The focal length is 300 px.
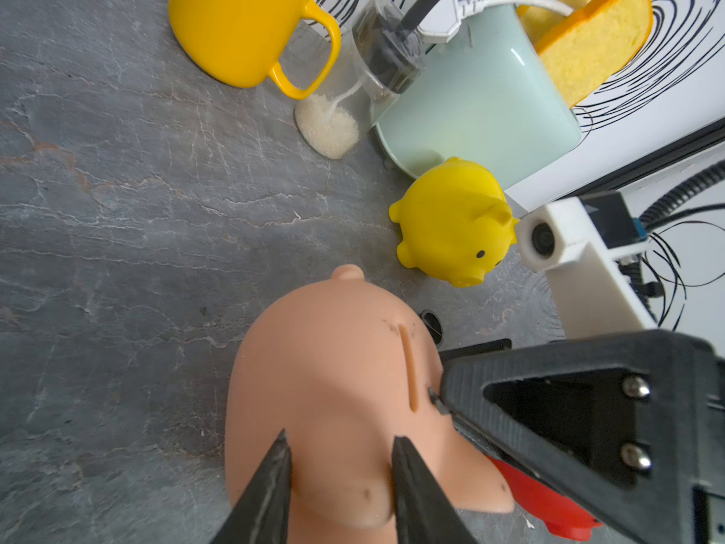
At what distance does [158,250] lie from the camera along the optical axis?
0.546 ft

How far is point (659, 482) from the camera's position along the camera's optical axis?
103 millimetres

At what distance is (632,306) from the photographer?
142mm

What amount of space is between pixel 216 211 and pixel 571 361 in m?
0.205

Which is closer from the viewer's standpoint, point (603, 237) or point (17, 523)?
point (17, 523)

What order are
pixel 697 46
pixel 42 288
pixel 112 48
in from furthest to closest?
pixel 697 46, pixel 112 48, pixel 42 288

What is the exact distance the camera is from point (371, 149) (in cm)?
36.8

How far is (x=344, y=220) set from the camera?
28.8cm

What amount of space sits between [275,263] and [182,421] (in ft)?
0.356

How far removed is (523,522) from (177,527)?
1.104ft

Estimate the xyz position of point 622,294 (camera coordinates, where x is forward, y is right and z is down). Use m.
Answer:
(0.145, 0.115, 0.009)

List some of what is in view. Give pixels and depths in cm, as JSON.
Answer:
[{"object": "pink piggy bank", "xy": [331, 376], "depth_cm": 10.7}]

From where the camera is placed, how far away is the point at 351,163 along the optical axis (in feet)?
1.080

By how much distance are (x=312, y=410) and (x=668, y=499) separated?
11.4 centimetres

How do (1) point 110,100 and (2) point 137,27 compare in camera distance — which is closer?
(1) point 110,100

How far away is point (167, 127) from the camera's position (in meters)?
0.196

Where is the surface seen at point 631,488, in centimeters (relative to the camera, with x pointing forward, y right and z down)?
(10.5, 8.7, 6.6)

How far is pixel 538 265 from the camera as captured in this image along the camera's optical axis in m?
0.185
